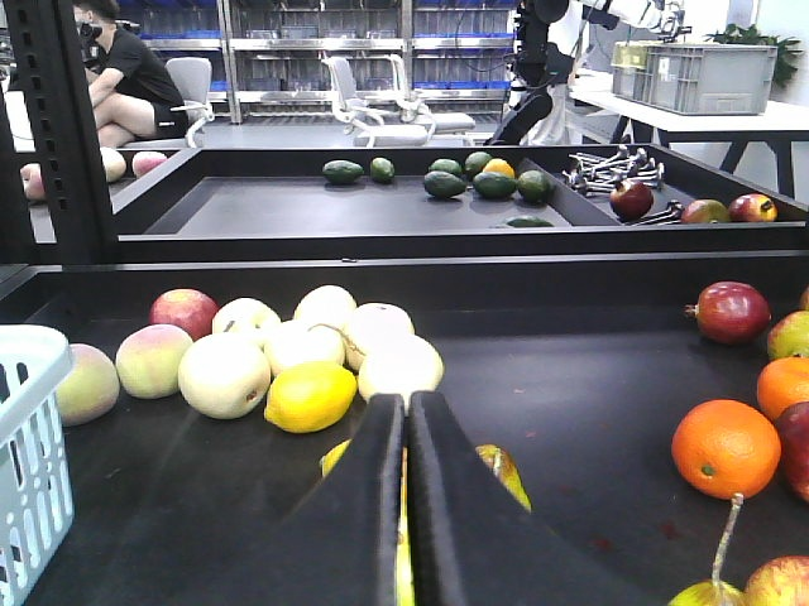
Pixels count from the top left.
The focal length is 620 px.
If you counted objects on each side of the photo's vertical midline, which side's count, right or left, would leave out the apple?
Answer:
right
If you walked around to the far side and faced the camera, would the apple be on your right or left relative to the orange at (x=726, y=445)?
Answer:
right
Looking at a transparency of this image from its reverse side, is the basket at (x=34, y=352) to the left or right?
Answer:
right
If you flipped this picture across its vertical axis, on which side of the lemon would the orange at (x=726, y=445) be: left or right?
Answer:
left
